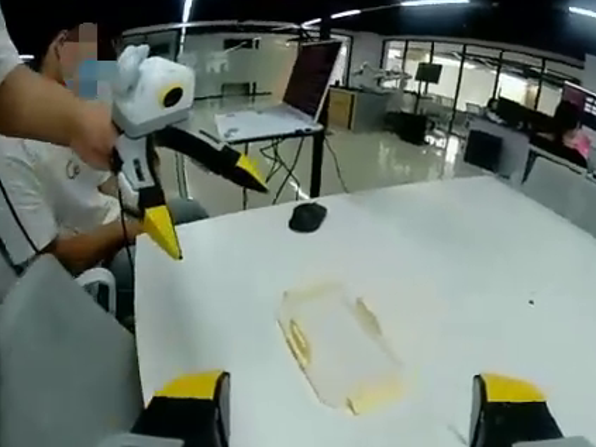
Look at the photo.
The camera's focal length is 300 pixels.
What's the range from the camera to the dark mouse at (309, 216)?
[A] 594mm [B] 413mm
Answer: A
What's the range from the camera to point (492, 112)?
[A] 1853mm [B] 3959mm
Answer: B
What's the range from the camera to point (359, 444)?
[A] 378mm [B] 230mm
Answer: B
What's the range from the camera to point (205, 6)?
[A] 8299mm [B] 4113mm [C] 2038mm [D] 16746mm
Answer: B
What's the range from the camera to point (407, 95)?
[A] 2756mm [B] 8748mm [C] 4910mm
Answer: C
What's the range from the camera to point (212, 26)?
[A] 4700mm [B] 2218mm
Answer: A
